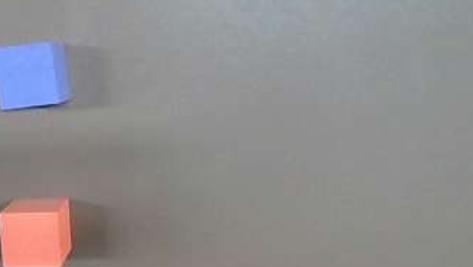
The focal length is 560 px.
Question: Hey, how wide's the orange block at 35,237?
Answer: To fit around the orange block at 35,237, the fingers should spread 7 centimeters.

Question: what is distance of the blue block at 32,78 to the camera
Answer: Looking through the camera, the blue block at 32,78 is about 54 centimeters away.

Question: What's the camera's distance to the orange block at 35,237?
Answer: The z-distance from the camera to the orange block at 35,237 is 58 centimeters.

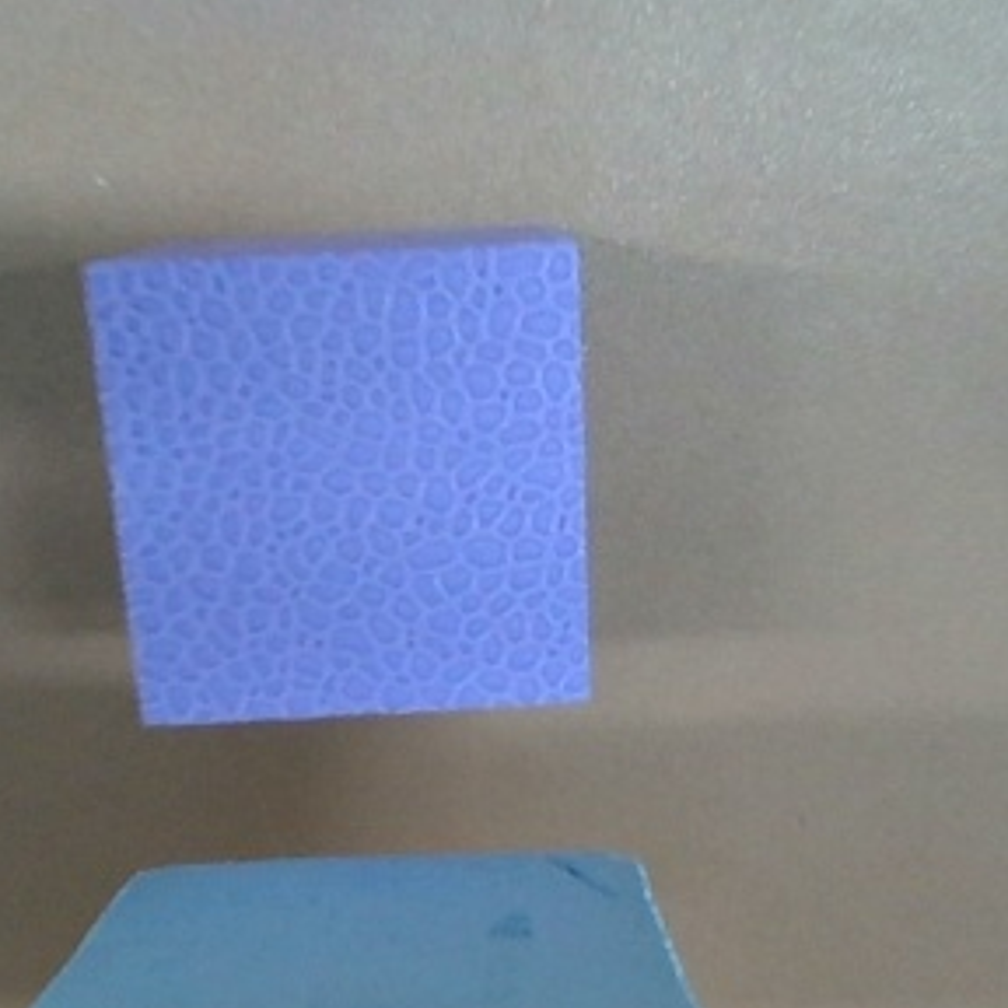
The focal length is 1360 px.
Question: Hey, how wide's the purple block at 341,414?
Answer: To fit around the purple block at 341,414, the fingers should spread 6 centimeters.

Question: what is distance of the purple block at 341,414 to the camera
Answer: Looking through the camera, the purple block at 341,414 is about 16 centimeters away.

